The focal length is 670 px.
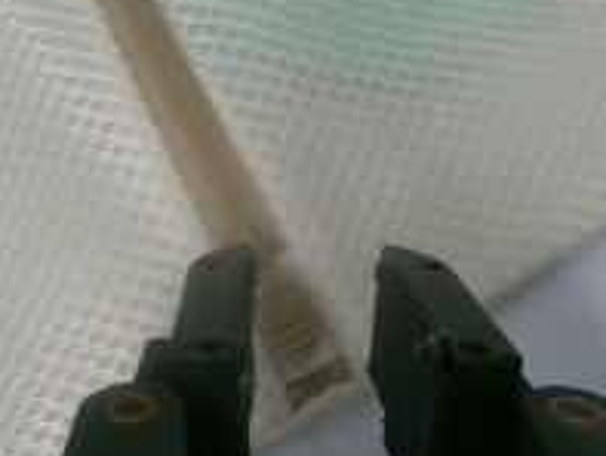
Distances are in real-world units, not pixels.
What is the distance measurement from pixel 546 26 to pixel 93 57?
11.1cm

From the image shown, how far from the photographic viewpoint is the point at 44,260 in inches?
5.57

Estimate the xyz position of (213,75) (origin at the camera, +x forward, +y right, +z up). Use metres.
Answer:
(0.159, -0.021, 0.036)

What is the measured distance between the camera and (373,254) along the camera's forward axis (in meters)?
0.14

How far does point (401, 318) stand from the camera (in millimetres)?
90

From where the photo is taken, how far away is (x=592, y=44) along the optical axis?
0.17 m

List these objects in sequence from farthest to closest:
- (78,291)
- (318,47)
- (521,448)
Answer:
(318,47) → (78,291) → (521,448)

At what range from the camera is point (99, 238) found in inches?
5.58

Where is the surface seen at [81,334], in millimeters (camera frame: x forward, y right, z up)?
(132, -45, -22)

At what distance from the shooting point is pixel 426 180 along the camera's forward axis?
15.4 cm

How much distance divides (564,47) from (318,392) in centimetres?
10.4

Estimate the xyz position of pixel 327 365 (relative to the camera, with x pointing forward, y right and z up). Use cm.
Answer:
(13.2, 0.5, -2.7)

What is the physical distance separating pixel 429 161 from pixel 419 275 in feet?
0.22

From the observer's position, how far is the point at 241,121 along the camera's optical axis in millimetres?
156

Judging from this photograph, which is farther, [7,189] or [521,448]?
[7,189]

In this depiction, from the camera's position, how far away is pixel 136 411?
0.07m

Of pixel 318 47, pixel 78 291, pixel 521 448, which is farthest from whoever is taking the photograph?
pixel 318 47

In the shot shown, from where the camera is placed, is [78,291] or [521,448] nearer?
[521,448]

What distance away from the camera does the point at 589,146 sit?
0.523ft

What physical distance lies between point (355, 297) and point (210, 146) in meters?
0.05

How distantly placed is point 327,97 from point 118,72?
51mm

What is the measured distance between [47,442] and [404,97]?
0.11 m
